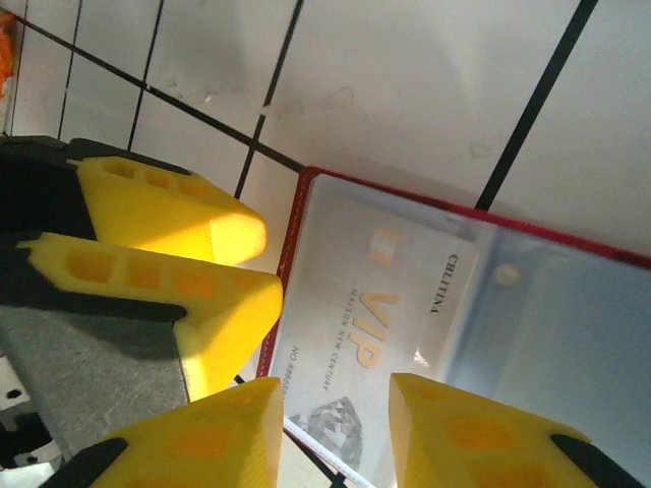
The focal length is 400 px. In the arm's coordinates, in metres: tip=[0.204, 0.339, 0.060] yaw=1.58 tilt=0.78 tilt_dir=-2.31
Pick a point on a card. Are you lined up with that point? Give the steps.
Card: at (386, 315)
Going straight down, the gripper lands at: (401, 364)
Error right in the picture ≈ -0.005 m
Error up in the picture ≈ 0.014 m
Picture right, in the arm's axes = (cos(yaw), sin(yaw)) = (cos(1.58), sin(1.58)) = (-0.009, 1.000)
Picture up, in the arm's axes = (-sin(yaw), cos(yaw)) = (-1.000, -0.009)
Move = error right · picture right + error up · picture up = -0.005 · (-0.009, 1.000) + 0.014 · (-1.000, -0.009) = (-0.014, -0.005) m
Goal = tip + move = (0.204, 0.339) + (-0.014, -0.005) = (0.190, 0.334) m
Length of the move = √((-0.014)² + (-0.005)²) = 0.015 m
Lined up (within 0.02 m)? 0.015 < 0.02, so yes
